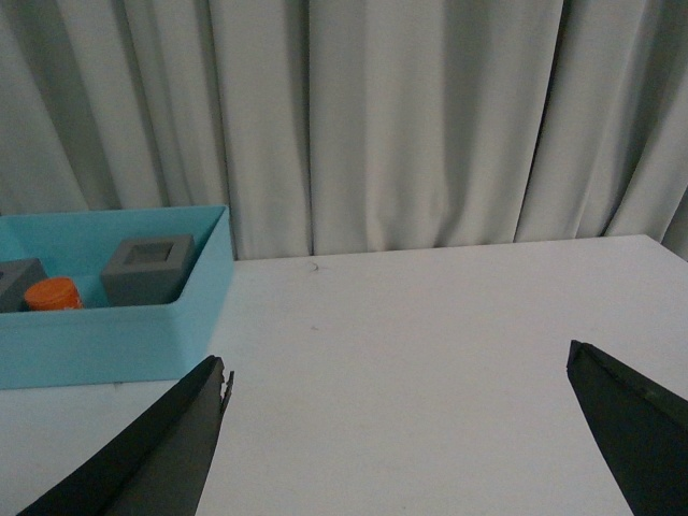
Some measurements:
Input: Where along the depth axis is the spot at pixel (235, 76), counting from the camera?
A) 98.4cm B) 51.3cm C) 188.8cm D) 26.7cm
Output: B
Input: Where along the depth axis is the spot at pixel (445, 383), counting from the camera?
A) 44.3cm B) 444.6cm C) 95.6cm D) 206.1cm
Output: A
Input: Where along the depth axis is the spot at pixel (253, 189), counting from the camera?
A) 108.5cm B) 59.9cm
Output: B
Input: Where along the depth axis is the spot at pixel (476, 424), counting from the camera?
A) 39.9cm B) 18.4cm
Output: A
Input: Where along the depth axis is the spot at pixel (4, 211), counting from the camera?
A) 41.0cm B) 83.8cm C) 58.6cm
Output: C
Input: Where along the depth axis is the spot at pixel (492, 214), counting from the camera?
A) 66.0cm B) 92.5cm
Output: A
